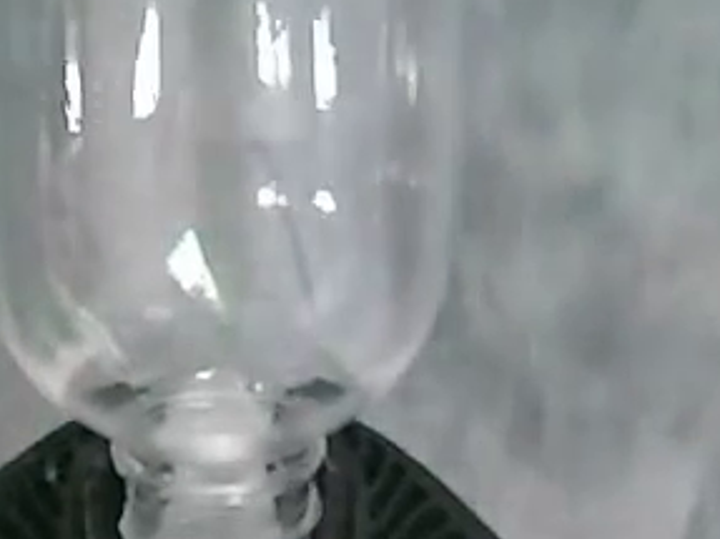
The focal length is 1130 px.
Input: which is nearer, point (232, 500) or point (588, 246)
Output: Point (232, 500)
Input: In this image, is point (708, 279) over 24 centimeters away from the camera? True or false?
Output: False
Input: Roughly how far is point (490, 277) from point (232, 500) in the actual scene, in cm?
Output: Around 5.5 centimeters
Input: Guess how far point (490, 277) is from the lens. Measure in cm.
Output: Around 15.7 centimeters
Input: Find the distance between point (490, 101) and the camera. Measure in cm.
Output: Around 14.3 centimeters
